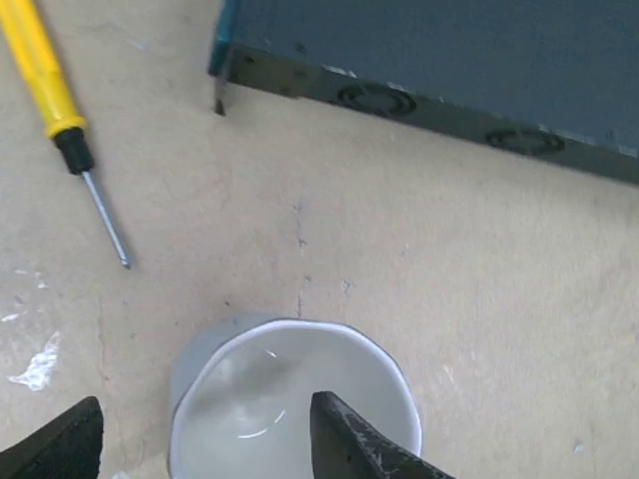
**Which way, left or right, should you tell someone standing in front of the camera and facing it to turn so the screwdriver near column 15, row 10 is straight ahead?**
Right.

**To slide the screwdriver near column 15, row 10 away from the centre of the photo, which side of it should you push on, right or left?**
Right.

